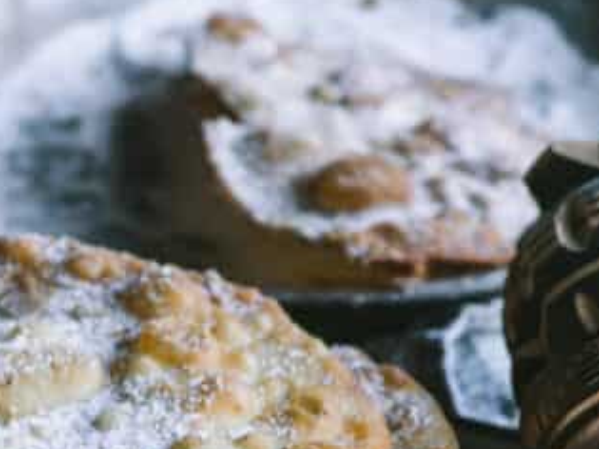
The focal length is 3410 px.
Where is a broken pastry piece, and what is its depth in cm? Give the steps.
Pixel: (347, 160)
Edge pixels: (172, 120), (535, 206)
Span in the image = sqrt((535 - 172)^2 + (206 - 120)^2) = 373 px
Physical span: about 9.1 cm
Depth = focal length * physical span / span in the image = 3410 * 9.1 / 373 = 83.2 cm
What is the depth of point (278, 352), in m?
0.676
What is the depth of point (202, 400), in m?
0.657
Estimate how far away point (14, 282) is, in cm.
69.8
